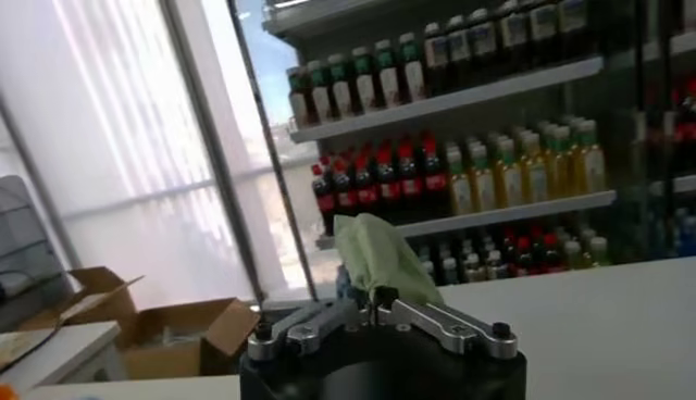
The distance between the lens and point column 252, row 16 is 1.52 metres.
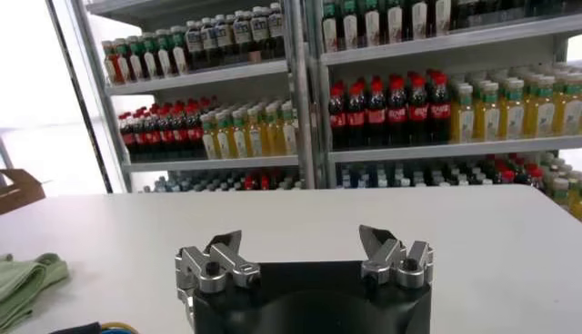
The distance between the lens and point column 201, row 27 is 1.21 metres.
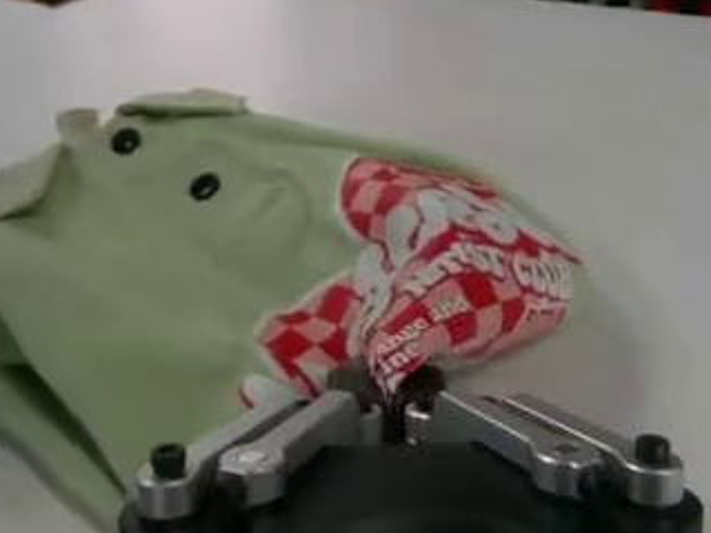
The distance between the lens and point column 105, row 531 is 0.24 metres.
